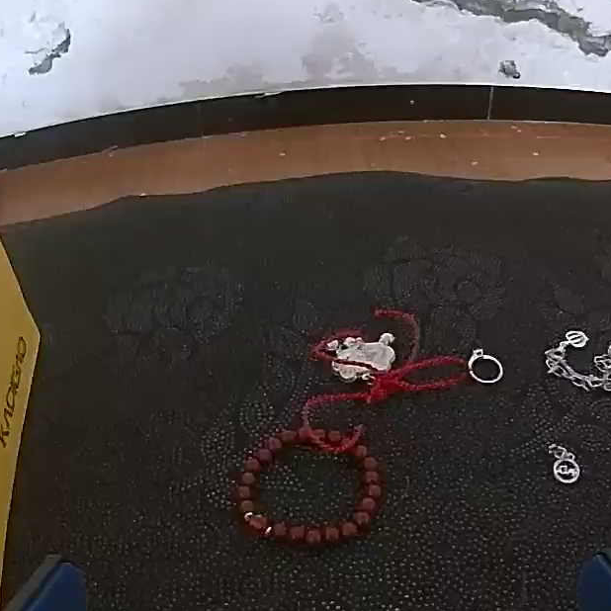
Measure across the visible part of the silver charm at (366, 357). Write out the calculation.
Physical span ≈ 3.3 cm
Edge pixels: (332, 361), (394, 354)
Span in pixels = √((394 - 332)² + (361 - 354)²) = 62 px
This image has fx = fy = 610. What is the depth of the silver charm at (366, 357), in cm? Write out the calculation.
Depth = focal length × physical span / span in pixels = 610 × 3.3 / 62 = 32.5 cm
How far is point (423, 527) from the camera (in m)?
0.26
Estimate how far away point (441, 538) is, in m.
0.26
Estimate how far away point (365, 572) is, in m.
0.25
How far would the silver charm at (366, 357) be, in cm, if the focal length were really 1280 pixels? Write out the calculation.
Depth = focal length × physical span / span in pixels = 1280 × 3.3 / 62 = 68.1 cm
